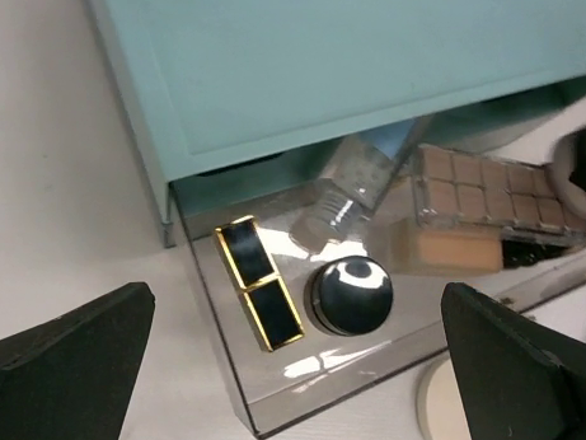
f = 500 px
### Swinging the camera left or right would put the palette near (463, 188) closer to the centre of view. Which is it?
right

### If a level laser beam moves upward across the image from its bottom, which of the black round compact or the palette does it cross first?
the black round compact

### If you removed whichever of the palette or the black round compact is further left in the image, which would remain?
the palette

